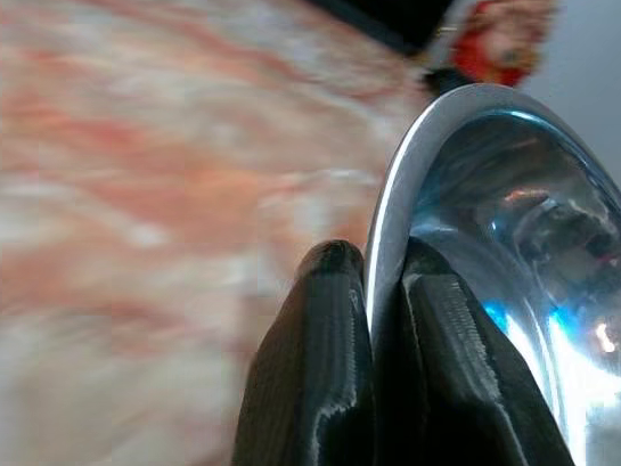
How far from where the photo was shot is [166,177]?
0.896 feet

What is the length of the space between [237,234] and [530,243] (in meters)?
0.158

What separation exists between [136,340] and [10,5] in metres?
0.280

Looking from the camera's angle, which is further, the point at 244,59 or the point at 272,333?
the point at 244,59

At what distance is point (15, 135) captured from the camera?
24.0cm

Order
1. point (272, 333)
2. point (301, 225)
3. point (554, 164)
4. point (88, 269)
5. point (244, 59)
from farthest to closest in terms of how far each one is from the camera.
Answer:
point (244, 59) > point (301, 225) > point (88, 269) > point (554, 164) > point (272, 333)

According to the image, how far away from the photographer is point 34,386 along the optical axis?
0.159 metres

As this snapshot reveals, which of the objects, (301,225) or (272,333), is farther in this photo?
(301,225)

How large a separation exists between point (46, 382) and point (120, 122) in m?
0.177

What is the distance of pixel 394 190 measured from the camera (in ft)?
0.288

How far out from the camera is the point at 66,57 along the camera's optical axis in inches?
12.39

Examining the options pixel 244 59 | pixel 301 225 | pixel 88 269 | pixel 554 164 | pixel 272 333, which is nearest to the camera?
pixel 272 333

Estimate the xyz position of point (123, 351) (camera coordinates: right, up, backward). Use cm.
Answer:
(-7.2, -4.6, -18.3)

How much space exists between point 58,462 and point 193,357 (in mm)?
59

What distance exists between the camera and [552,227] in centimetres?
16.8

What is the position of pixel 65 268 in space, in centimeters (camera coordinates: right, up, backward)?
(-10.2, -1.5, -19.8)

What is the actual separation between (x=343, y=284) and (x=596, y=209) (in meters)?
0.138

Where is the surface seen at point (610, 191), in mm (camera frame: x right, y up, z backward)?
(110, 15, -164)

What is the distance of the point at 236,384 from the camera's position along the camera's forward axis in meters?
0.196

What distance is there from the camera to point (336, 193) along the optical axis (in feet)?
1.185

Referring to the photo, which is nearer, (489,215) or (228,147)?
(489,215)

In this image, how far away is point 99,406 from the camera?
0.165 metres

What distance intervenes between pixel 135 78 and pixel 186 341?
22.2 cm
